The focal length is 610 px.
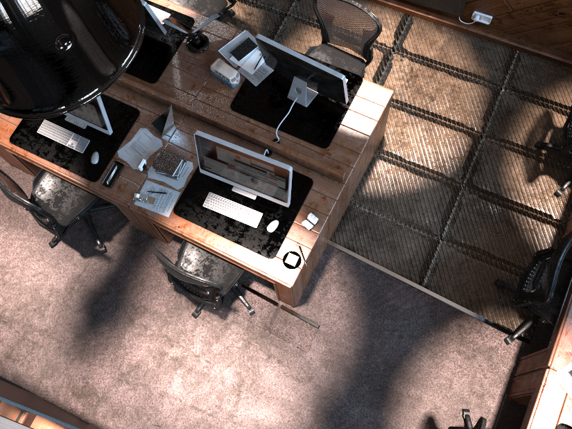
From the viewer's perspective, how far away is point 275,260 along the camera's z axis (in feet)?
14.3

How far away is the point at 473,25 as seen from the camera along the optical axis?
18.7 feet

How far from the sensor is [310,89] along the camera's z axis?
4651 millimetres

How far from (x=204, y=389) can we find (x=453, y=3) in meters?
3.92

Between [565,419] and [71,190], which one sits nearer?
[565,419]

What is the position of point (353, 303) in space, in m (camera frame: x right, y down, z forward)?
(0.54, 0.71, 4.96)

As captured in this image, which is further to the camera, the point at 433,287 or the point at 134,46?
the point at 433,287

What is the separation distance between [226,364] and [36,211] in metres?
1.90

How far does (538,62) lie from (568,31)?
39 cm

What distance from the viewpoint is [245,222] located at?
4.45 meters

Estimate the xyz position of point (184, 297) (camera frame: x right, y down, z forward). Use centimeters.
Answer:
(-84, 69, 504)

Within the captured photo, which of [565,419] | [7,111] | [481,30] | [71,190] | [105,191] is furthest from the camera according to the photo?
[481,30]

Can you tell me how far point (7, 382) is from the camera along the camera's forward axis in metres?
4.88

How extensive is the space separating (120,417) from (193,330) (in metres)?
0.87

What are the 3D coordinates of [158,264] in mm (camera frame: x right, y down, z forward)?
(-1077, 421, 5153)

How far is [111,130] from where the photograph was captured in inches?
183

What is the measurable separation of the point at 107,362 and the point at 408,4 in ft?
13.7

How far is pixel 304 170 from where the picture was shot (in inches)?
180

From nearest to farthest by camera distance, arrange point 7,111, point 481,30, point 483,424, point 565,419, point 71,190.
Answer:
point 7,111 < point 483,424 < point 565,419 < point 71,190 < point 481,30

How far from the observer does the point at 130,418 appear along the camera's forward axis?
4740 mm

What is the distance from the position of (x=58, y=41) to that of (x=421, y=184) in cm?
439

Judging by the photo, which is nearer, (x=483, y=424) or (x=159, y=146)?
(x=483, y=424)

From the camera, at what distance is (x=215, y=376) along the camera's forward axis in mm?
4818
